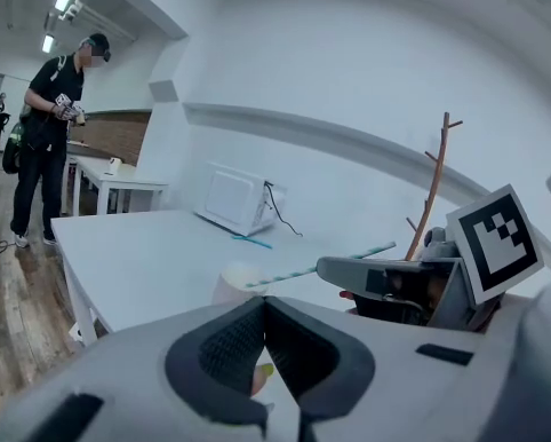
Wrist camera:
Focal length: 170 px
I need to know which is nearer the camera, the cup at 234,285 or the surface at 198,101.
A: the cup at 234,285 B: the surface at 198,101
A
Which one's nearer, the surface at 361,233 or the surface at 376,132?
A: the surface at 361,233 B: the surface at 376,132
B
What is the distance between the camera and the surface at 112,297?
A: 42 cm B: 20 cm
B
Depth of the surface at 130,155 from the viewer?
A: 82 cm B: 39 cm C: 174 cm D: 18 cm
C
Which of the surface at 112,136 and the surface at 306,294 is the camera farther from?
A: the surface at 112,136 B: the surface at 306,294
A
